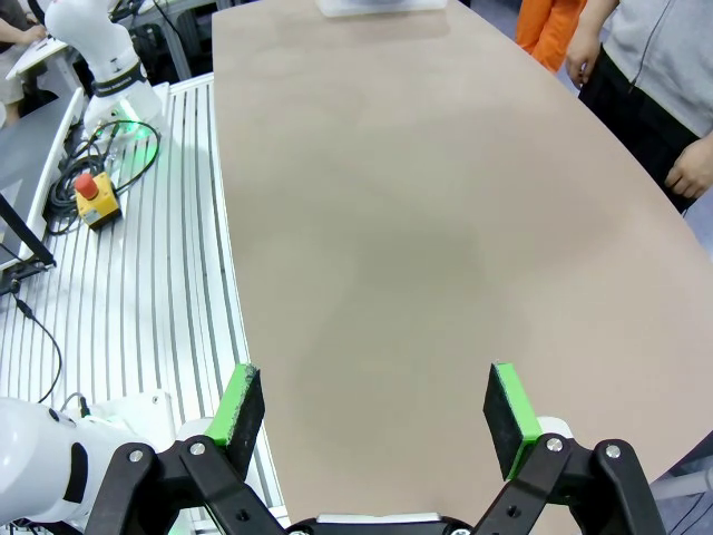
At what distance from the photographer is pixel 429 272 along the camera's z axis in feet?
1.35

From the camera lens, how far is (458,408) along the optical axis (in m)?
0.34

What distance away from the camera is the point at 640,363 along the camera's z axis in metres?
0.34

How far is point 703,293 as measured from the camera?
0.38 meters

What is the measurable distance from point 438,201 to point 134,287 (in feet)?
1.61

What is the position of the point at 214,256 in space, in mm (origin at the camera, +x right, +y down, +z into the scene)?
(-226, -33, 611)

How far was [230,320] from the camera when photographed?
1.812ft

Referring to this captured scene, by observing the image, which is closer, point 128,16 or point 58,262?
point 58,262

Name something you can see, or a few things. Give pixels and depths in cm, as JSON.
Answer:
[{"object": "bare brown table", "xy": [423, 223], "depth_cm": 44.5}]

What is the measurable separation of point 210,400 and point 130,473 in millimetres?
450

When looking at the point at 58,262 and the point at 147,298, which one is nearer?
the point at 147,298

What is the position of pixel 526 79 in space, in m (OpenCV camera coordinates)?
(0.298, -0.349, 0.607)

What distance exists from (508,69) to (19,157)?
1.14 meters

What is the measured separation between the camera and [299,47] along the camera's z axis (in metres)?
0.68

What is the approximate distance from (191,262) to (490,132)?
499 millimetres

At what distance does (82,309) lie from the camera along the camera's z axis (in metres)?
0.57

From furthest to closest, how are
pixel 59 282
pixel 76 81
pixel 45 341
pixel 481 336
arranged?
pixel 76 81 → pixel 59 282 → pixel 45 341 → pixel 481 336

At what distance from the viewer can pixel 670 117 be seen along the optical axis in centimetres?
55.8
